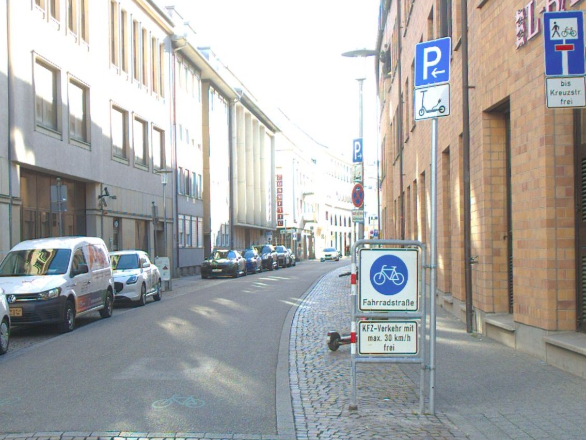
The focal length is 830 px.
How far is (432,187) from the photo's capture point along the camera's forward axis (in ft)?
75.2

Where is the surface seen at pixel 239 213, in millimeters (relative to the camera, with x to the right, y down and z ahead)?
(-4062, -434, 63071)

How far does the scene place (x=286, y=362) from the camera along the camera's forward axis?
11.5 meters

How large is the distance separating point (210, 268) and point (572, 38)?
108 ft

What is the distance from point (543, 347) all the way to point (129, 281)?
13.2 meters

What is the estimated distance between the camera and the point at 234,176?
59562 mm

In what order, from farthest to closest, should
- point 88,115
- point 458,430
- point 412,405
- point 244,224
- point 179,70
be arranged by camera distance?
point 244,224
point 179,70
point 88,115
point 412,405
point 458,430

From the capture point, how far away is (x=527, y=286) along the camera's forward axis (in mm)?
11917

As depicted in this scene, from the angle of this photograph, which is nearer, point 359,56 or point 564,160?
point 564,160

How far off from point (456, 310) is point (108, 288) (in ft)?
25.3

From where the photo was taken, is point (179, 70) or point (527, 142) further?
point (179, 70)

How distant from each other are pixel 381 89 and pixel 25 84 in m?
27.9

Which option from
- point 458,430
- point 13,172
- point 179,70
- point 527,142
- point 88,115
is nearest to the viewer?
point 458,430

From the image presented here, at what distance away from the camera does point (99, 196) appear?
3093 cm

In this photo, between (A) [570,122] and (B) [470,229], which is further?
(B) [470,229]

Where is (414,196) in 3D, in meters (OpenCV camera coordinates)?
(4.15, -0.77, 28.94)

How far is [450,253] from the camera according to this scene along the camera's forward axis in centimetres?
1988

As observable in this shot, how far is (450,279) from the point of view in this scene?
19.9 metres

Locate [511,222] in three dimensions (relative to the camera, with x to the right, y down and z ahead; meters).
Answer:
(3.55, 0.04, 13.88)

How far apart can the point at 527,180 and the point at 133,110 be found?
1038 inches

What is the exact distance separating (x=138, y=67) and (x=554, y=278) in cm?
2880

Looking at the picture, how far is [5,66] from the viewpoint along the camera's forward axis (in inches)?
887

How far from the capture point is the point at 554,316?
10826 millimetres
